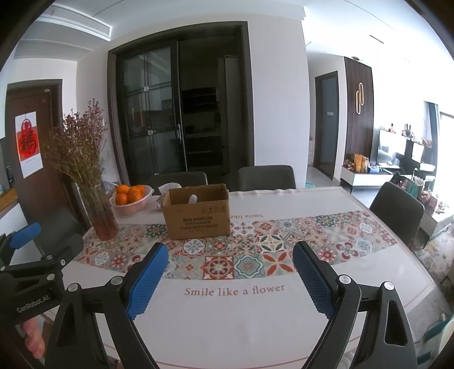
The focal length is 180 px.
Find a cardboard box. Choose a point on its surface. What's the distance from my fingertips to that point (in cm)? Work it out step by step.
Where the fingertips would meet: pixel (231, 243), depth ≈ 12.9 cm
Cardboard box: pixel (205, 218), depth ≈ 60.6 cm
Ahead = object depth − fingertip depth = 60.6 − 12.9 = 47.7 cm
Right of the fingertips ≈ -8.5 cm
Down from the fingertips ≈ 4.4 cm
Distance = √(ahead² + right² + down²) = √(47.7² + (-8.5)² + 4.4²) = 48.7 cm
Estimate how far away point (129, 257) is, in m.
0.540
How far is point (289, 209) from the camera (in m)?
0.796
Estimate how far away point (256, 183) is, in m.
1.039
